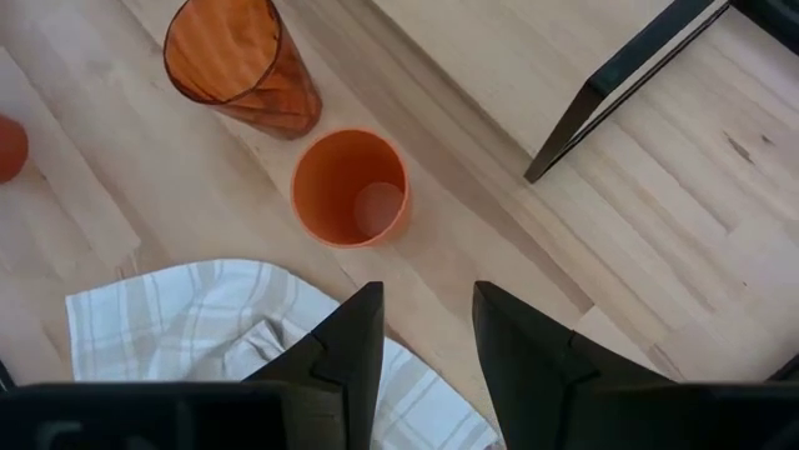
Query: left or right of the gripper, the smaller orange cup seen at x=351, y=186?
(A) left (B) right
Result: A
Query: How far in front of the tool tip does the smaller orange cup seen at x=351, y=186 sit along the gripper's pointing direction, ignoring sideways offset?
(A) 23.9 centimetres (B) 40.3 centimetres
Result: A
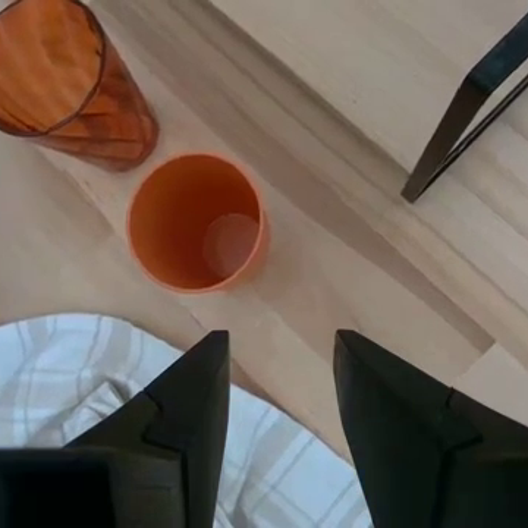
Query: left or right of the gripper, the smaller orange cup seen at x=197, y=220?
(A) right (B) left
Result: B
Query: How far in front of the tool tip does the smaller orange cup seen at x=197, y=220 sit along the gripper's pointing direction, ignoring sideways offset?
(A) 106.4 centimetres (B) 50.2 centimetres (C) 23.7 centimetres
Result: C
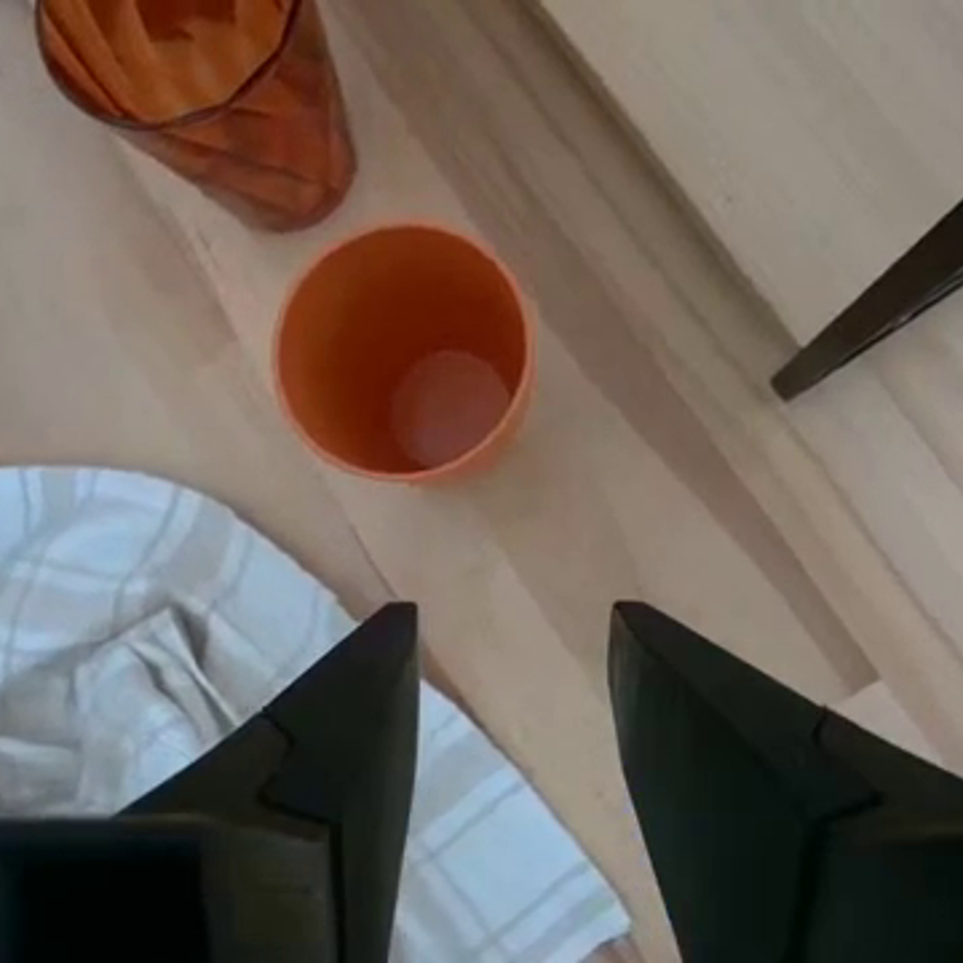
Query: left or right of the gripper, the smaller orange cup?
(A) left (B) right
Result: A
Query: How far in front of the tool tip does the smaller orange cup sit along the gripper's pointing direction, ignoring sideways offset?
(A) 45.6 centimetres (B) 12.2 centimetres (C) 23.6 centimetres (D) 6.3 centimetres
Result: C
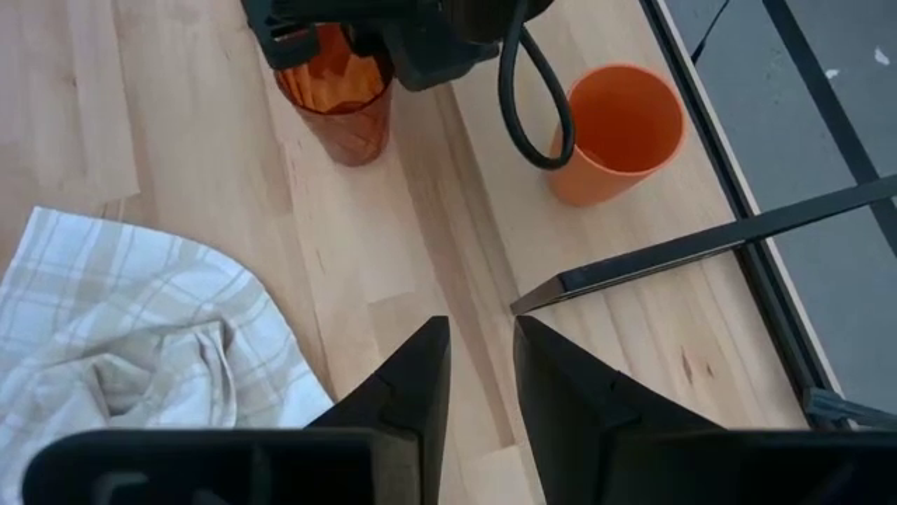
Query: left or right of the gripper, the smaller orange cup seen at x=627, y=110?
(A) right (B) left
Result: A
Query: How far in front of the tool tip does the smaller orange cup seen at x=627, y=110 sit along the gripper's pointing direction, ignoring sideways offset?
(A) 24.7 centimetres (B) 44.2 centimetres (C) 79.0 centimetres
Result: A
